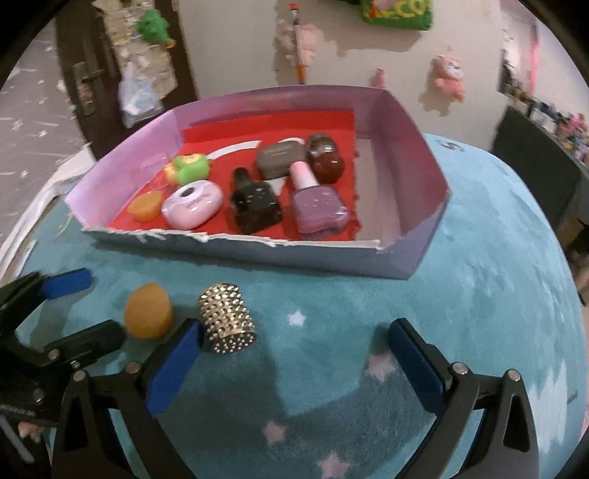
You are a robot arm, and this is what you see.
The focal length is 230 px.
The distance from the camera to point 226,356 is 0.11 m.
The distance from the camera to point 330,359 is 0.11 m.
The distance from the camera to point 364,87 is 0.20 m.
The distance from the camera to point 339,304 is 0.12 m.
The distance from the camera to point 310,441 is 0.08 m.
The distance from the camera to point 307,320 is 0.12 m.
